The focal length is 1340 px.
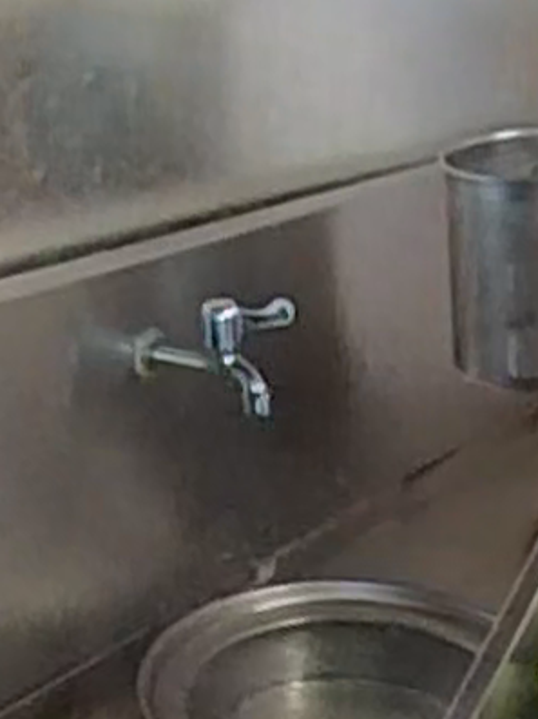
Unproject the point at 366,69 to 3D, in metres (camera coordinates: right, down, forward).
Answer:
(0.120, -0.357, 1.691)

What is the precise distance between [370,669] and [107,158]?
46.5cm

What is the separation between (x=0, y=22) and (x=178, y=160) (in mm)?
226

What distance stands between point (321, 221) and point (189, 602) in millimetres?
369

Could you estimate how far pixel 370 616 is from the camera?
3.676 ft

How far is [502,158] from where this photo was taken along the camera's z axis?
1.126 metres

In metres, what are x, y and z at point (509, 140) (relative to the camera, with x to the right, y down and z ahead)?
(0.200, -0.182, 1.139)

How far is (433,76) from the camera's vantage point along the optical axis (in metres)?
1.775

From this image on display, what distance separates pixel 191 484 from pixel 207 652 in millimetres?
256

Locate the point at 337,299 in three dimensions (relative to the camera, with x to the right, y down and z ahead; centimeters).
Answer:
(6.6, -5.7, 129.9)

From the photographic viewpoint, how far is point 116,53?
1118 millimetres

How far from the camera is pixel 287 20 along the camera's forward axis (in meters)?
1.537

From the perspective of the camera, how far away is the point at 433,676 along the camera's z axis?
107.5cm

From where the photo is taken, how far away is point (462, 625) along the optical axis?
110.9cm

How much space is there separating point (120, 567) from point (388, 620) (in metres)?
0.230

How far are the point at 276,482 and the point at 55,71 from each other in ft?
1.605

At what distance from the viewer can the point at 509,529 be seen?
1536 mm

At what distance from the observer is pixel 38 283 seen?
100.2cm
